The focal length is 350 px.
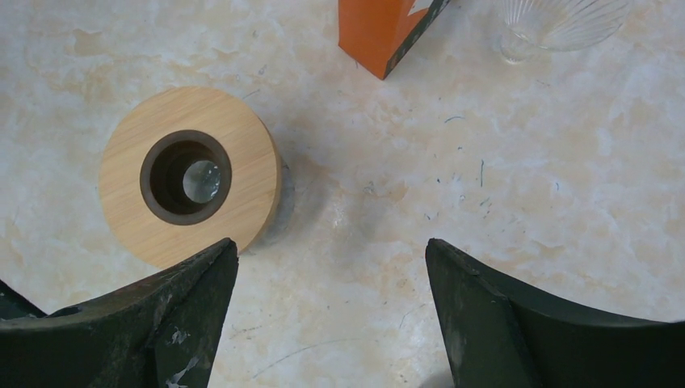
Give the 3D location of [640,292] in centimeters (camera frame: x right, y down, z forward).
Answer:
(25.2, 8.1, 29.3)

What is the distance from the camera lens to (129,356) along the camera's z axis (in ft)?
0.234

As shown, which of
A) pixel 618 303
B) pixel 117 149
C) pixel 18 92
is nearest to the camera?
pixel 117 149

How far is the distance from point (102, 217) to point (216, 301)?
0.288m

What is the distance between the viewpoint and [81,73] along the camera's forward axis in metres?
0.353

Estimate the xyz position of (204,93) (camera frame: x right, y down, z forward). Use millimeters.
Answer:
(-89, -67, 225)

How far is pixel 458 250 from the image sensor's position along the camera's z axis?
0.125 m

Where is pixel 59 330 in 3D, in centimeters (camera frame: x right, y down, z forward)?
(-4.4, 2.1, 5.4)

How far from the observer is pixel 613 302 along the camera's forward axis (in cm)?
29.4

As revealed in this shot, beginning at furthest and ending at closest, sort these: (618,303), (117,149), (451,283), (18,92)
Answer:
1. (18,92)
2. (618,303)
3. (117,149)
4. (451,283)

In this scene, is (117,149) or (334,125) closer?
(117,149)

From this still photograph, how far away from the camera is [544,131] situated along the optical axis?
31.1 cm

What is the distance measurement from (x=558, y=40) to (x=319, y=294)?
31.8 centimetres

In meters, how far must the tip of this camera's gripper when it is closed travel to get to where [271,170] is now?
0.087

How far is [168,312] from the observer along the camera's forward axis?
0.289 ft

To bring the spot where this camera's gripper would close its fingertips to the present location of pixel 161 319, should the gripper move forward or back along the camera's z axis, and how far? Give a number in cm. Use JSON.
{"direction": "back", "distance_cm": 6.5}

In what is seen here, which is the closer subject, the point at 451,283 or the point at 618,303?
the point at 451,283

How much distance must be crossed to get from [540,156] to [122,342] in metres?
0.332

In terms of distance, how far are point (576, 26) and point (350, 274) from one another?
0.306 metres

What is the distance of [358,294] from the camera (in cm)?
31.1

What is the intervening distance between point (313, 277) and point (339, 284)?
0.024 m

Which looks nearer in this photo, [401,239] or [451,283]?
[451,283]

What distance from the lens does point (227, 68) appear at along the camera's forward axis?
1.117 ft

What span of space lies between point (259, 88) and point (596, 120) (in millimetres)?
310

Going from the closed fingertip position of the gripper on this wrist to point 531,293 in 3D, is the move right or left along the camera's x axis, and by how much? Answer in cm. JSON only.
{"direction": "right", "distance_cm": 5.1}

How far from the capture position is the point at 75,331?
57 mm

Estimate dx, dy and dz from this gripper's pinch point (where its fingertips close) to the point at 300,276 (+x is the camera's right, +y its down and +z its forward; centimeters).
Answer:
(-3.5, 5.2, 16.8)
